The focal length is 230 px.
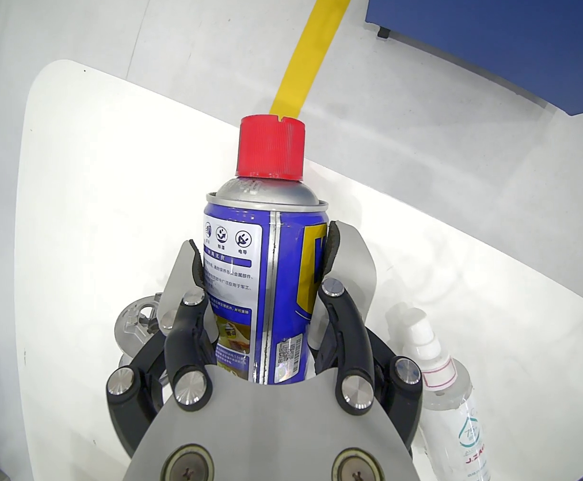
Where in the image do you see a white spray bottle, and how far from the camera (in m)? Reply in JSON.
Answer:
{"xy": [453, 399], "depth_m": 0.121}

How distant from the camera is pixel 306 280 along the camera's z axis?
0.10 metres

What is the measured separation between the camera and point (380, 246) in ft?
0.47

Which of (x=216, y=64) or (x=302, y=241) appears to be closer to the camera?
(x=302, y=241)

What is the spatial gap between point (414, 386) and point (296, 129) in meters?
0.10

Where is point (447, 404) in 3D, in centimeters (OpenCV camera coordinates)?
(8.4, 8.9, 12.1)

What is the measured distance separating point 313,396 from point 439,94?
0.97m

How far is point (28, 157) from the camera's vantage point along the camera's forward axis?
0.17 meters

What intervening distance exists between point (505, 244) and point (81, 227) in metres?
1.14

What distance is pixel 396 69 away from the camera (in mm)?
724

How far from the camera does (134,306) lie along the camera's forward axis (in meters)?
0.15

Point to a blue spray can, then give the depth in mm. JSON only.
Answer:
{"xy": [272, 275], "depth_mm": 94}

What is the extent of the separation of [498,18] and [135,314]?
74.4cm

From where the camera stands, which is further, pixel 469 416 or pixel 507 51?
pixel 507 51

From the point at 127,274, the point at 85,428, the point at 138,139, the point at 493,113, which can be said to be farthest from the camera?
the point at 493,113

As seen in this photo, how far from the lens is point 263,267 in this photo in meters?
0.09

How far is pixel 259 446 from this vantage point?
0.05 meters

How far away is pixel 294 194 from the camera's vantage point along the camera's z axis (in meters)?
0.10

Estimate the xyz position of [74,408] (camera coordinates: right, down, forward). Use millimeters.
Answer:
(-260, 203, 246)
